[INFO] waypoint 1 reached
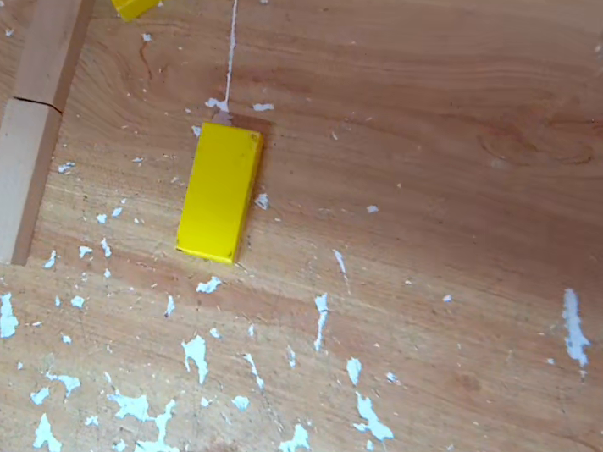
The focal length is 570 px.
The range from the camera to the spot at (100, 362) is 26 cm.
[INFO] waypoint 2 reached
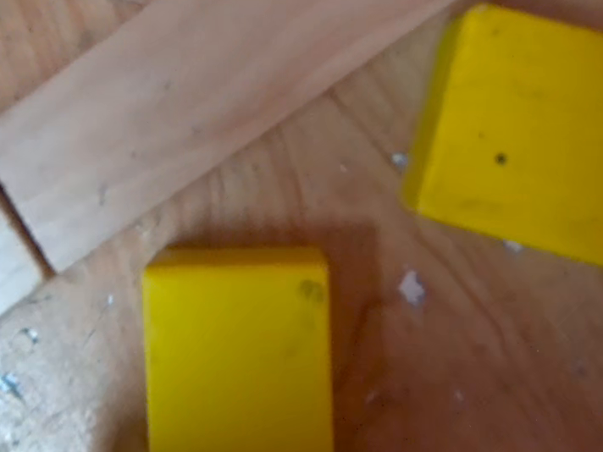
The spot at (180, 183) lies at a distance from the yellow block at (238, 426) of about 4 cm.
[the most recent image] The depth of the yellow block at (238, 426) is 9 cm.
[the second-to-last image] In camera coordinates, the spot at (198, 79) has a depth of 28 cm.
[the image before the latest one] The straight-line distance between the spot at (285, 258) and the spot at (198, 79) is 9 cm.
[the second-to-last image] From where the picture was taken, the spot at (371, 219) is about 27 cm away.
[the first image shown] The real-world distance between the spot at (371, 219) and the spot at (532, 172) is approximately 7 cm.
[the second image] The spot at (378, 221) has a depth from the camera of 10 cm.
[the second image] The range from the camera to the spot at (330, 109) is 10 cm.
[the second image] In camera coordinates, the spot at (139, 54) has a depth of 8 cm.
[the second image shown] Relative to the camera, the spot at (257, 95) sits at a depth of 8 cm.
